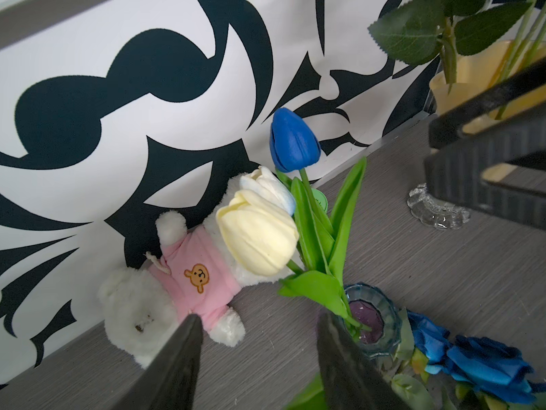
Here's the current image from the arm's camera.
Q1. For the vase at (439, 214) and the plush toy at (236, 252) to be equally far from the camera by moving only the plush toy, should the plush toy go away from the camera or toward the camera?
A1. away from the camera

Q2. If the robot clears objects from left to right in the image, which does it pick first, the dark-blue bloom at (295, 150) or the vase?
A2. the dark-blue bloom

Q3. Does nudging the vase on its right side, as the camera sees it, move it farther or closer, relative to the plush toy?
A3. closer

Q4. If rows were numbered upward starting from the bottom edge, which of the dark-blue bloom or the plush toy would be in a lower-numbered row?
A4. the plush toy

